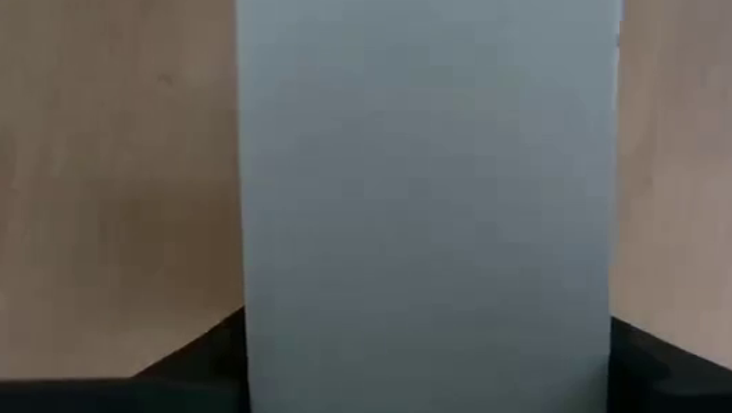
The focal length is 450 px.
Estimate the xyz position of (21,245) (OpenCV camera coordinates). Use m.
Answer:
(-0.086, 0.010, 0.112)

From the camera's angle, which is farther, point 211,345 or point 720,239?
point 720,239

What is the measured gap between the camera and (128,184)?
11.5cm

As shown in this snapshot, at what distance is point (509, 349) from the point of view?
0.064 m

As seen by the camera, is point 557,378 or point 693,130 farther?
point 693,130

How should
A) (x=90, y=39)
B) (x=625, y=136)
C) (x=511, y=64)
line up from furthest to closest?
1. (x=625, y=136)
2. (x=90, y=39)
3. (x=511, y=64)

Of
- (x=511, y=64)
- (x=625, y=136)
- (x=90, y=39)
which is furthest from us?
(x=625, y=136)

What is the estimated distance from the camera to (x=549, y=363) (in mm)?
64

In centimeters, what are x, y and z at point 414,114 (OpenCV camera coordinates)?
(0.7, -1.2, 6.1)

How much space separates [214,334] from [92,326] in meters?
0.071

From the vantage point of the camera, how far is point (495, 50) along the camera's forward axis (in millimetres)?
61

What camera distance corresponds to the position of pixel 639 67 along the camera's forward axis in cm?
13.8

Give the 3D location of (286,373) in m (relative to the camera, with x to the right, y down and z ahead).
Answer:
(-0.011, 0.024, 0.064)

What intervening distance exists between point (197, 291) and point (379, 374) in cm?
7.6

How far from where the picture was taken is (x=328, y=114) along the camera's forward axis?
0.201 feet

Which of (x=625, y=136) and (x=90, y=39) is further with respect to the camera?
(x=625, y=136)

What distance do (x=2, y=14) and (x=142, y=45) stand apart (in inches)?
1.19

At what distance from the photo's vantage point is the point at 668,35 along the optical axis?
138mm

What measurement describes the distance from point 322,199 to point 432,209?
0.015 m

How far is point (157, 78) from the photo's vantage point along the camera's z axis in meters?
0.112

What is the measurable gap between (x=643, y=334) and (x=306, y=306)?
0.173 ft

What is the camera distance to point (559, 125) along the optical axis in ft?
0.201

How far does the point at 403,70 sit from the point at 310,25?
0.014 meters
